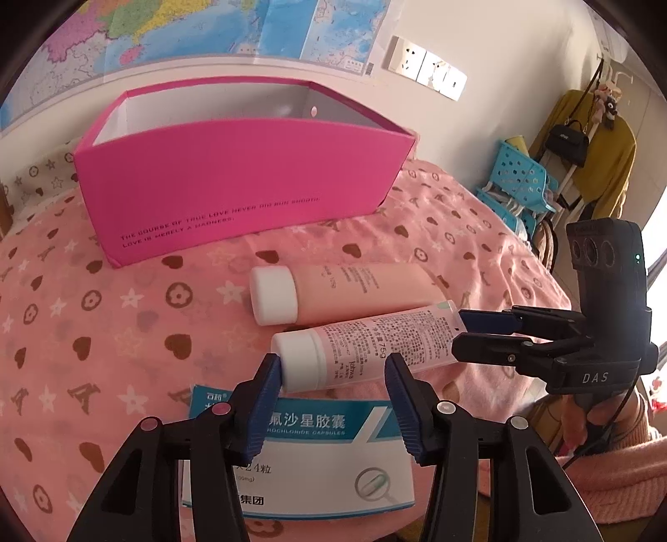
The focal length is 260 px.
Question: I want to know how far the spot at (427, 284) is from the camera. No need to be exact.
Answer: 22 cm.

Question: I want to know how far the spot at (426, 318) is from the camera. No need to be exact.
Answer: 16 cm.

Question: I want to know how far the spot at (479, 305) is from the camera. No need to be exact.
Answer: 23 cm.

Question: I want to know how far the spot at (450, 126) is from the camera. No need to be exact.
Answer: 54 cm.

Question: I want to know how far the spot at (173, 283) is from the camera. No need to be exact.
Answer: 16 cm.

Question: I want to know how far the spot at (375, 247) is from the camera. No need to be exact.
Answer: 25 cm.

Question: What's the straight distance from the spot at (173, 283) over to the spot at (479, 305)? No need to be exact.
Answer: 28 cm.

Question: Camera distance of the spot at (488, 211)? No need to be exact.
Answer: 42 cm.

